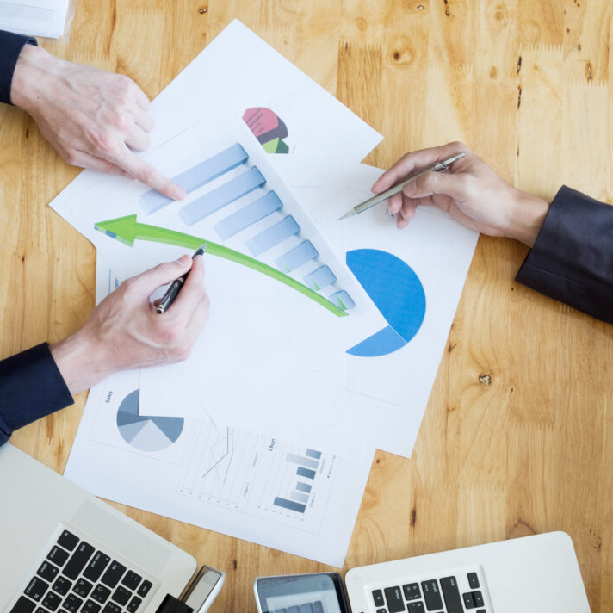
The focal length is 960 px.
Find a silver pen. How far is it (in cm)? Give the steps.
Location: (400, 185)
Opposite edges: (340, 218), (463, 152)
Size in pixels = √((463 - 340)² + (218 - 152)²) = 140 px
Actual size ≈ 13.6 cm
Distance = focal length × actual size / size in pixels = 960 × 13.6 / 140 = 93.3 cm
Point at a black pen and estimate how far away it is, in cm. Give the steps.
Location: (177, 285)
Opposite edges: (157, 313), (206, 243)
Size in pixels = √((206 - 157)² + (313 - 243)²) = 85 px
Actual size ≈ 8.1 cm
Distance = focal length × actual size / size in pixels = 960 × 8.1 / 85 = 91.5 cm
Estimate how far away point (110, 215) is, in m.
0.968
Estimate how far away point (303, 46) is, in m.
0.990
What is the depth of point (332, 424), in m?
0.944
